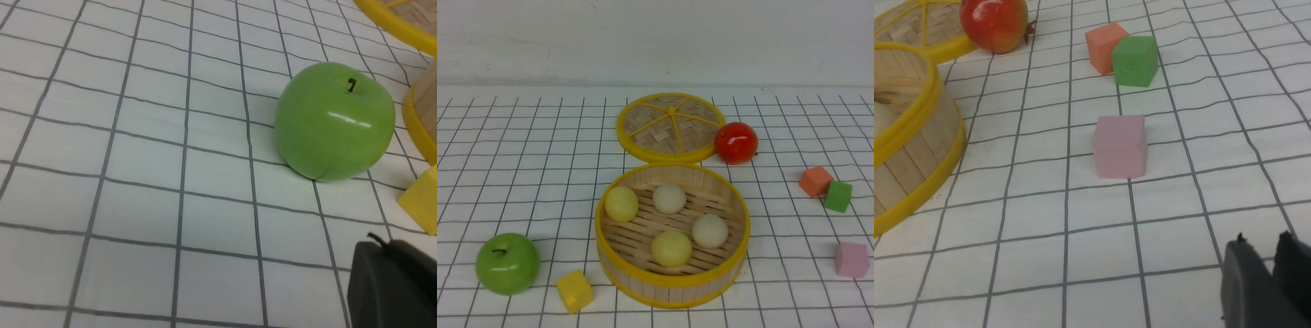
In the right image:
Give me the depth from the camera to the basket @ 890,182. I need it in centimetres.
32.1 cm
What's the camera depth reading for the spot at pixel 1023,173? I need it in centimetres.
35.2 cm
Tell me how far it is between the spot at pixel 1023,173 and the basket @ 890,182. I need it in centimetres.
10.1 cm
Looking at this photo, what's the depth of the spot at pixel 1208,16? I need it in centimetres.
49.6 cm
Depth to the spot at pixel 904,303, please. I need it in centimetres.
28.0 cm
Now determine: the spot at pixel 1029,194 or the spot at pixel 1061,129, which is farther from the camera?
the spot at pixel 1061,129
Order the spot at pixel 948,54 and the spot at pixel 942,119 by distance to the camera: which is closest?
the spot at pixel 942,119
